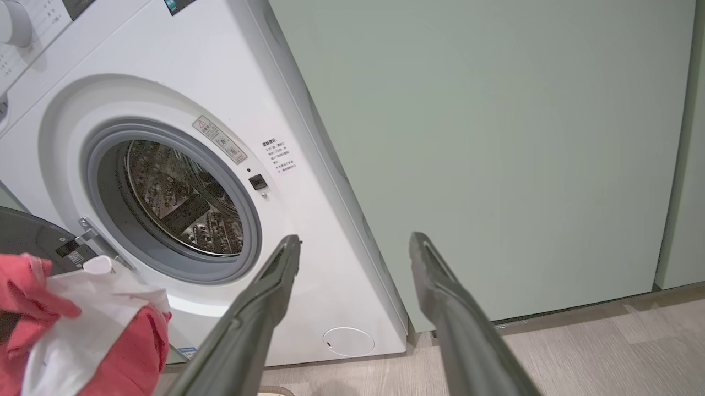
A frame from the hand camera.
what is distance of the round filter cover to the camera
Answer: around 57.1 cm
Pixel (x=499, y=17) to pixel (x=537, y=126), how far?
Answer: around 13.3 cm
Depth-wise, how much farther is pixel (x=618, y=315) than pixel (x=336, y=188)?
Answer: around 9.7 cm
